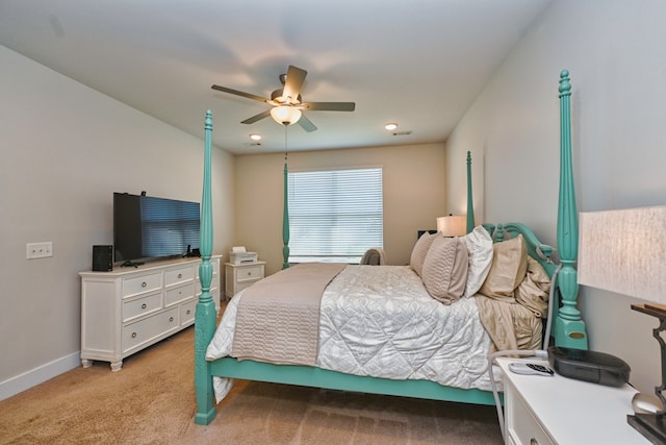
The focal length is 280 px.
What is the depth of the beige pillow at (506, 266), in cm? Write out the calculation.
Edge pixels: (518, 235), (499, 298)
Physical size across the view ~ 38.5 cm
Apparent size = sqrt((518 - 499)**2 + (298 - 235)**2) = 66 px
Distance = focal length * physical size / apparent size = 280 * 38.5 / 66 = 163.3 cm
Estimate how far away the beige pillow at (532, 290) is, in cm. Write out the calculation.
Edge pixels: (532, 257), (532, 312)
Physical size across the view ~ 29.5 cm
Apparent size = 312 - 257 = 55 px
Distance = focal length * physical size / apparent size = 280 * 29.5 / 55 = 150.2 cm
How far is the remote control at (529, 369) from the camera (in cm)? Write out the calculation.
Edge pixels: (509, 367), (553, 370)
Physical size across the view ~ 17.4 cm
Apparent size = sqrt((553 - 509)**2 + (370 - 367)**2) = 44 px
Distance = focal length * physical size / apparent size = 280 * 17.4 / 44 = 110.7 cm
